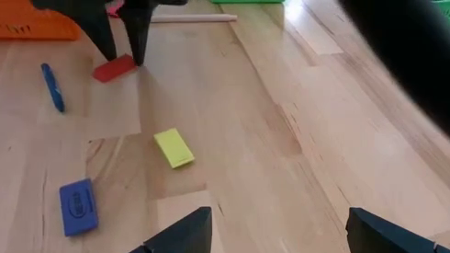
### Measure the dark slim pen seen at (50, 78) to the blue eraser seen at (76, 196), straight line. Report lengths in cm.
16.8

### 1 centimetre of clearance, enough for the blue eraser seen at (76, 196)? True or false?
false

### what is distance of the dark slim pen seen at (50, 78) to the camera
Report lengths in cm.
31.0

